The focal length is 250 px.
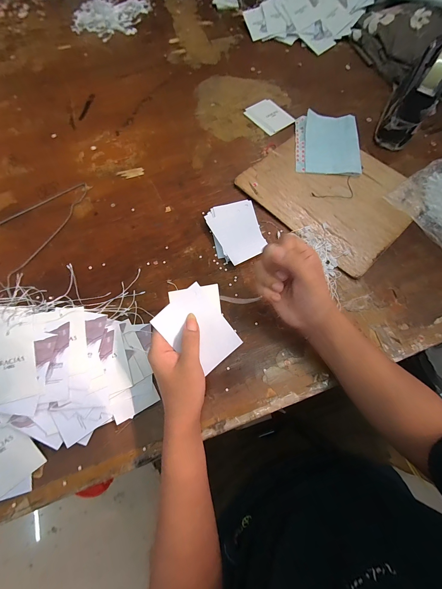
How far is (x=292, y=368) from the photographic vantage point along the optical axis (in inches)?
14.12

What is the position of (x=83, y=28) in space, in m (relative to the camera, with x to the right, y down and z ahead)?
(-0.358, -0.693, 0.649)

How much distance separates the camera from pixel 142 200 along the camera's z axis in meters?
0.468

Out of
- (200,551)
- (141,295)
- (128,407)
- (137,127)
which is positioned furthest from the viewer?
(137,127)

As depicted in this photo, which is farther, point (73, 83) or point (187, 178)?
point (73, 83)

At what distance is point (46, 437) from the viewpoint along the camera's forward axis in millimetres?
309

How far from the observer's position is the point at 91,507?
2.915 feet

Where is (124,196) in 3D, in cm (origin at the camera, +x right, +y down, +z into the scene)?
(-18.3, -18.5, 47.3)

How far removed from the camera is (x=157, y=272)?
417mm

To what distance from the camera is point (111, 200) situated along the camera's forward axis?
0.471 metres

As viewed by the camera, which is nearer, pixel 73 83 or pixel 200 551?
pixel 200 551

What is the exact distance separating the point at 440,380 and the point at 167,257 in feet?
2.506

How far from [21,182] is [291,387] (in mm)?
617

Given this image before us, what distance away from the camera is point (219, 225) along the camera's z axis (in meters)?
0.431

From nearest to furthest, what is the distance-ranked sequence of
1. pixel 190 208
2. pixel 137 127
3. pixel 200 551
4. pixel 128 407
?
pixel 200 551 < pixel 128 407 < pixel 190 208 < pixel 137 127

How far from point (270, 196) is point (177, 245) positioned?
0.640ft

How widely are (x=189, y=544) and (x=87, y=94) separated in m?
0.832

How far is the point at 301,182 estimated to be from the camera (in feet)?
1.557

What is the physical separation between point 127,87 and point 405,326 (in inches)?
29.66

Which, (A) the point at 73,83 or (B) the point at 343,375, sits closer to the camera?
(B) the point at 343,375

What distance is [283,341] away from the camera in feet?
1.226

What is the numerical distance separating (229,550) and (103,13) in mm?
1203

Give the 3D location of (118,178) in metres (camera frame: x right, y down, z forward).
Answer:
(-0.200, -0.226, 0.487)
